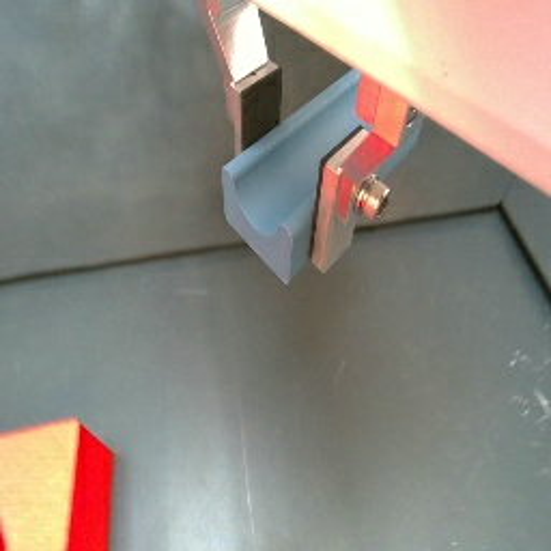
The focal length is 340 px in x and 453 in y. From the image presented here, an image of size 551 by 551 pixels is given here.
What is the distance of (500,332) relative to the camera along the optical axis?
0.254 meters

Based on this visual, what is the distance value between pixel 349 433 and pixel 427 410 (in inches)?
2.20

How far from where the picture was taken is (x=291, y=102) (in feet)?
0.865

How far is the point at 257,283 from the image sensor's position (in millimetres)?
272

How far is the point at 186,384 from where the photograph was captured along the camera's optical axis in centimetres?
23.5

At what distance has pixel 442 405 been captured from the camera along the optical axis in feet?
0.751

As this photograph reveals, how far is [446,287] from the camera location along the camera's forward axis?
27.1 centimetres

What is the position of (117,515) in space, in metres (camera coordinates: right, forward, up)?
(-0.090, 0.199, -0.106)

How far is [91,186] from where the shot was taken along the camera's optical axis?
0.259 metres

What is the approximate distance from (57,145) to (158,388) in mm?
157

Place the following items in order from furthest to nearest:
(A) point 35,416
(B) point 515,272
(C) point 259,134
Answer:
(B) point 515,272, (A) point 35,416, (C) point 259,134

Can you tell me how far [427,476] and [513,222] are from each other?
192 millimetres

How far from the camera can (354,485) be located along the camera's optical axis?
0.679ft

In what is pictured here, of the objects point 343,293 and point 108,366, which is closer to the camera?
point 108,366

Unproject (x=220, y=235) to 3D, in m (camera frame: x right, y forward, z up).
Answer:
(-0.040, 0.277, 0.026)

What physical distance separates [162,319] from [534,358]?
0.277 meters

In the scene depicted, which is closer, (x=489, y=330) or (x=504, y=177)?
(x=489, y=330)

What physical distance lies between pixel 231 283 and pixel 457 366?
0.573 feet

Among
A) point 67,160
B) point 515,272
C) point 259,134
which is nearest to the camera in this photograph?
point 259,134

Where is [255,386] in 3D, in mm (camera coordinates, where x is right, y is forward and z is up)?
(-10, 234, -56)

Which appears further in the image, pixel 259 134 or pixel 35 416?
pixel 35 416

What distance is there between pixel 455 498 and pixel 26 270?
32.9 cm

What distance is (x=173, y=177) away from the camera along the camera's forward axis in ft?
0.869
